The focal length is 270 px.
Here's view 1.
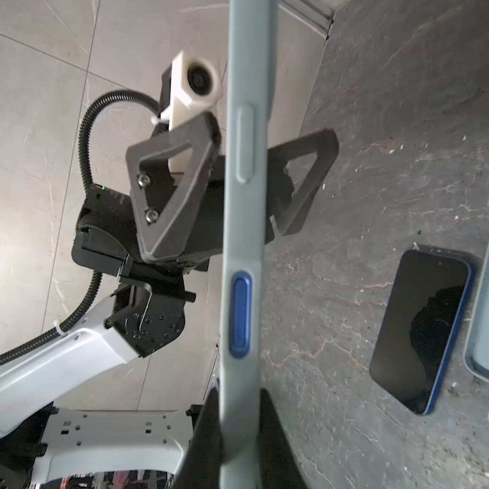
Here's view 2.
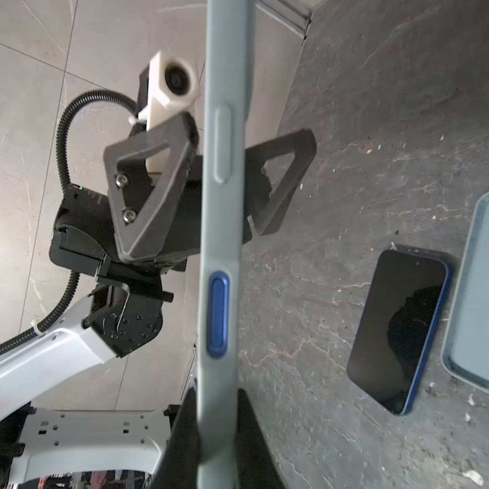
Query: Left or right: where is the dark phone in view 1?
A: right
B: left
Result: A: right
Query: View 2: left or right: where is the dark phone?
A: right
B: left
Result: A: right
